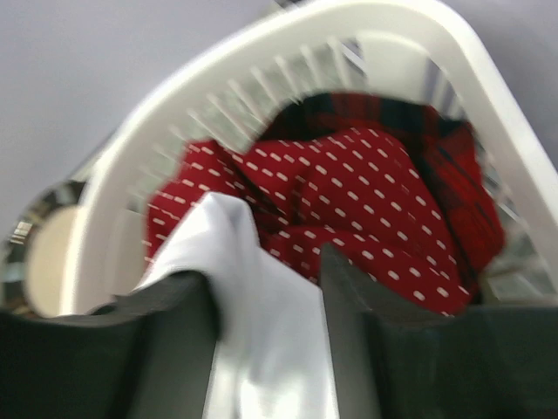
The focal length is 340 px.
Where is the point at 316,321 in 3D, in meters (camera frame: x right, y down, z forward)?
(0.014, 0.053, 0.158)

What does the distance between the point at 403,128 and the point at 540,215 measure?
14.1 cm

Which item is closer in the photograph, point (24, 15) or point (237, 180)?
point (237, 180)

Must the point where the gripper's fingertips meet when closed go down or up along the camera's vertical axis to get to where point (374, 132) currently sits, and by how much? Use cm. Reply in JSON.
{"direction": "up", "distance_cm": 7.0}

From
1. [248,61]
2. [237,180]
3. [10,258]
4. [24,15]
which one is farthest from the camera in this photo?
[10,258]

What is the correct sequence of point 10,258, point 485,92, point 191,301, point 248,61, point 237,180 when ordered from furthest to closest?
1. point 10,258
2. point 248,61
3. point 237,180
4. point 485,92
5. point 191,301

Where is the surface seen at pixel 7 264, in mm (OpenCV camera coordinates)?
(-411, 84, 500)

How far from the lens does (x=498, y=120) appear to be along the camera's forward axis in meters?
0.19

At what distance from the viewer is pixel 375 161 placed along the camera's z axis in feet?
0.70

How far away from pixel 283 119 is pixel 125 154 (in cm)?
13.9

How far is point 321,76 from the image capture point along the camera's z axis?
0.971 feet

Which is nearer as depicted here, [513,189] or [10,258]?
[513,189]

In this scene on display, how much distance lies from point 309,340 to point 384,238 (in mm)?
76

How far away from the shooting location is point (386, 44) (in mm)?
253

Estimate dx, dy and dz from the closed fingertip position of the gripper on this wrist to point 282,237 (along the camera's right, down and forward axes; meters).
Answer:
(0.004, -0.001, 0.057)

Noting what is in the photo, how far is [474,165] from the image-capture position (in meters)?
0.21

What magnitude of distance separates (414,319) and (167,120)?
0.27 metres

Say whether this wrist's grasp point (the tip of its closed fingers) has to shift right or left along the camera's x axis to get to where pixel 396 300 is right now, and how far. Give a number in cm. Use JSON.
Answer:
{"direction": "right", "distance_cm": 3.2}

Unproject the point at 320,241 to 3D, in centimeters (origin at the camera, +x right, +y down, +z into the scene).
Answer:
(2.0, 1.9, 19.5)

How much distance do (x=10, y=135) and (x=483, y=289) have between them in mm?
560

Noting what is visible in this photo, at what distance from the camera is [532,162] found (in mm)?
172

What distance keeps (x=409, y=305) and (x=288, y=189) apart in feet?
0.47

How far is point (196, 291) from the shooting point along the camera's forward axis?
9.2cm

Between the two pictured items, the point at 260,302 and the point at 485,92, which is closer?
the point at 260,302

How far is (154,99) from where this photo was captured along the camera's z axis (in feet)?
0.91

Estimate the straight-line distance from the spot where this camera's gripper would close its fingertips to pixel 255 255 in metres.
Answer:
0.009

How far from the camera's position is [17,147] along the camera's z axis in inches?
17.94
